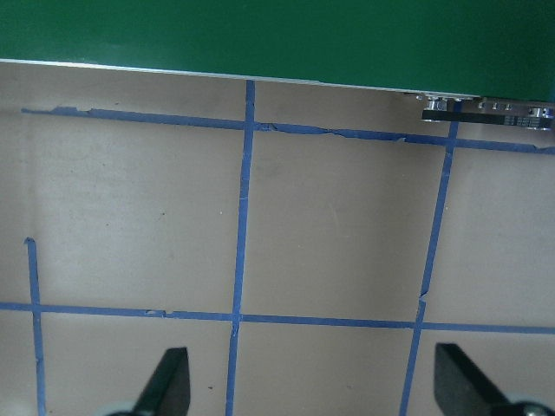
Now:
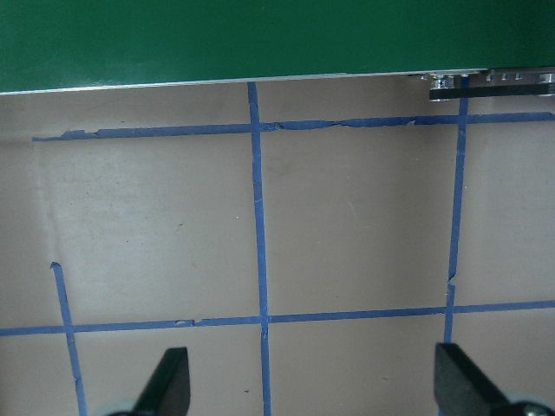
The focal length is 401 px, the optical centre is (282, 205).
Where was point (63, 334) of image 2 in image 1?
[30, 312]
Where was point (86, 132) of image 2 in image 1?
[78, 109]
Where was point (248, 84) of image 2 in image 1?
[247, 82]
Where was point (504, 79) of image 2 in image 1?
[495, 108]
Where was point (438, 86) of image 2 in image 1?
[431, 107]
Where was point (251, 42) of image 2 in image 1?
[255, 41]
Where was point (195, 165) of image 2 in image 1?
[185, 156]
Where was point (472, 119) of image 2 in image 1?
[460, 142]
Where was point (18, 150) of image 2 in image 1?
[5, 120]
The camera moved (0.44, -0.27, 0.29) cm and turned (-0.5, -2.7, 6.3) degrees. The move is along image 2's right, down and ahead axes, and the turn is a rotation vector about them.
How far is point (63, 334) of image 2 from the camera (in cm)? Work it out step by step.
Match in image 1: (30, 312)
Lens distortion: small
With the camera's turn undone = (30, 312) rotated by (0.5, 2.7, -6.3) degrees = (69, 331)
Parallax in x = 69 - 63 = 6 px, too small to triangulate
Depth by eye ≈ 50.7 cm
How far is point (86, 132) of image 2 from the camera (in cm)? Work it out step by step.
Match in image 1: (78, 109)
Lens distortion: small
With the camera's turn undone = (78, 109) rotated by (0.5, 2.7, -6.3) degrees = (92, 129)
Parallax in x = 92 - 86 = 6 px, too small to triangulate
Depth by eye ≈ 44.8 cm
